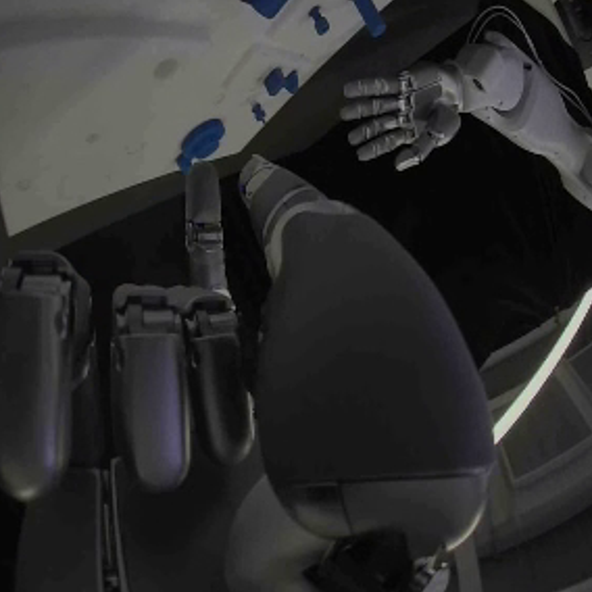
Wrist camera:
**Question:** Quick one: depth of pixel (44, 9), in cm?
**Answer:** Somewhere near 7cm.

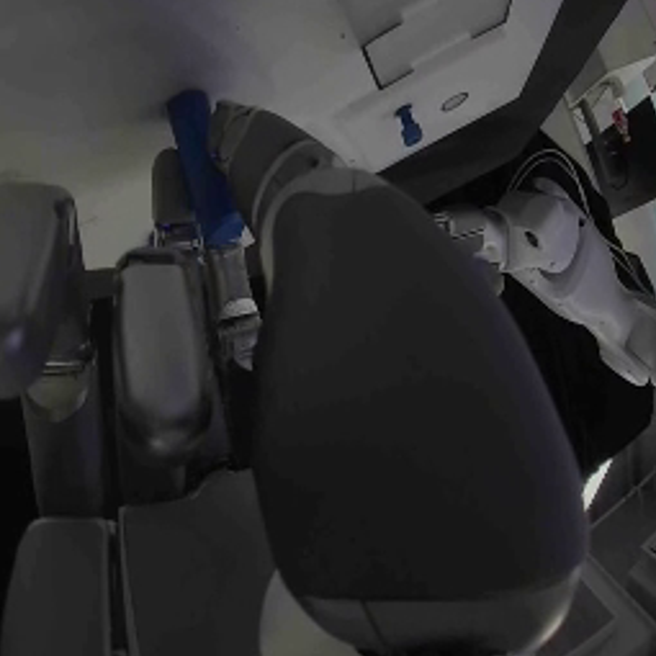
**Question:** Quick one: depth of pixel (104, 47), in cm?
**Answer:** Somewhere near 7cm.

